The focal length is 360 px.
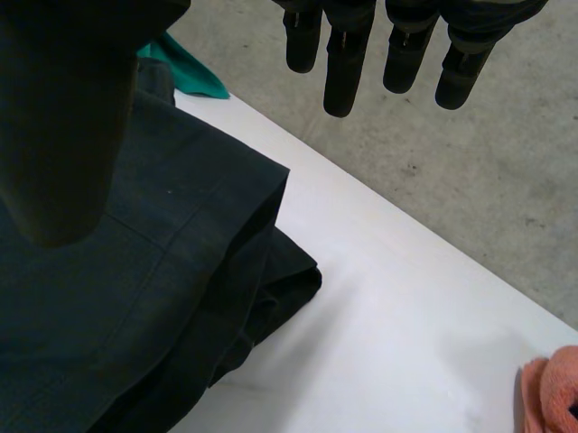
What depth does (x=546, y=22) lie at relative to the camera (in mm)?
495

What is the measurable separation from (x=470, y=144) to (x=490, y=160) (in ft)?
0.13

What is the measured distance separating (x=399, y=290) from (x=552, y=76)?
391 millimetres

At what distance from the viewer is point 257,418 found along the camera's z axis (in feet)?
0.74

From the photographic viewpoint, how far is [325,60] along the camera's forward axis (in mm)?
661

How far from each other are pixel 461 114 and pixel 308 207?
1.008 feet

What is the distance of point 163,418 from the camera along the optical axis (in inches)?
7.20

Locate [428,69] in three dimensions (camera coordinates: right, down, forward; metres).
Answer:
(0.235, -0.238, 0.582)

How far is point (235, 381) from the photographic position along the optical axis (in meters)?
0.24

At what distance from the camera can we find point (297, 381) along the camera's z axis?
258 millimetres

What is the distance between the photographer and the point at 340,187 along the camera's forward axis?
61.8 centimetres

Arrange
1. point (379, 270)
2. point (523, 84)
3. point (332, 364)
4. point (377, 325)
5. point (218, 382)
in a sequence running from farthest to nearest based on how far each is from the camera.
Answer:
1. point (523, 84)
2. point (379, 270)
3. point (377, 325)
4. point (332, 364)
5. point (218, 382)

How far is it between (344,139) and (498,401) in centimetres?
48.2

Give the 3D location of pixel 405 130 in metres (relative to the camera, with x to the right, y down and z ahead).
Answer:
(0.211, -0.146, 0.624)

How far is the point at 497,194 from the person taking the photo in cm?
58.1

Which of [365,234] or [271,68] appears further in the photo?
[271,68]

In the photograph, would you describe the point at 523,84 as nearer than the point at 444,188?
Yes

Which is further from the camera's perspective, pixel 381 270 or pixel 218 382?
pixel 381 270

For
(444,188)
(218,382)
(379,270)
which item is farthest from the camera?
(444,188)

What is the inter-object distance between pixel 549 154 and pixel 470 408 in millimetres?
417

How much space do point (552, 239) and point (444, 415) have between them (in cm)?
41.7

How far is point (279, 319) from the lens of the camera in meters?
0.29

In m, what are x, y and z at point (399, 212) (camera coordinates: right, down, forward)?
(0.208, -0.002, 0.649)
